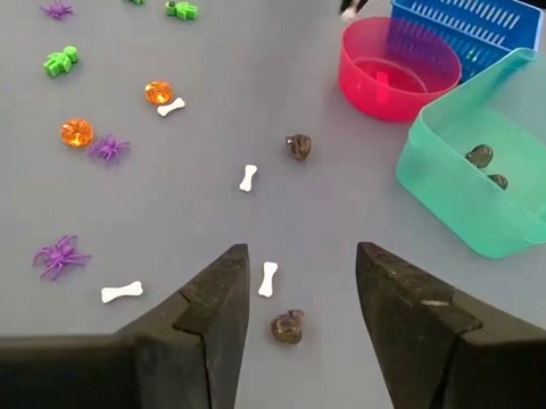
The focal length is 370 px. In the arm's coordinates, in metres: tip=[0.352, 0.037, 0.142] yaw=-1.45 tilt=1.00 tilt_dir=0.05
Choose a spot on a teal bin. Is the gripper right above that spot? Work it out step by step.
Teal bin: pixel (526, 109)
Where the gripper would land: (255, 370)
Offset right in the picture ≈ 0.266 m
Offset up in the picture ≈ 0.246 m
Picture right, in the arm's axes = (cos(yaw), sin(yaw)) = (cos(-1.45), sin(-1.45)) = (0.121, -0.993)
Picture up, in the arm's axes = (-sin(yaw), cos(yaw)) = (0.993, 0.121)
Move = offset right · picture right + offset up · picture up = 0.266 · (0.121, -0.993) + 0.246 · (0.993, 0.121) = (0.276, -0.234) m
New position = tip + move = (0.352, 0.037) + (0.276, -0.234) = (0.628, -0.197) m
Distance to move = √(0.276² + (-0.234)²) = 0.362 m
Lined up (within 0.02 m)? 0.362 ≥ 0.02, so no
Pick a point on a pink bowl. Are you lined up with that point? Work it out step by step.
Pink bowl: pixel (399, 68)
Where the gripper would land: (255, 370)
Offset right in the picture ≈ 0.151 m
Offset up in the picture ≈ 0.311 m
Picture right, in the arm's axes = (cos(yaw), sin(yaw)) = (cos(-1.45), sin(-1.45)) = (0.121, -0.993)
Picture up, in the arm's axes = (-sin(yaw), cos(yaw)) = (0.993, 0.121)
Move = offset right · picture right + offset up · picture up = 0.151 · (0.121, -0.993) + 0.311 · (0.993, 0.121) = (0.327, -0.112) m
New position = tip + move = (0.352, 0.037) + (0.327, -0.112) = (0.679, -0.075) m
Distance to move = √(0.327² + (-0.112)²) = 0.346 m
Lined up (within 0.02 m)? 0.346 ≥ 0.02, so no
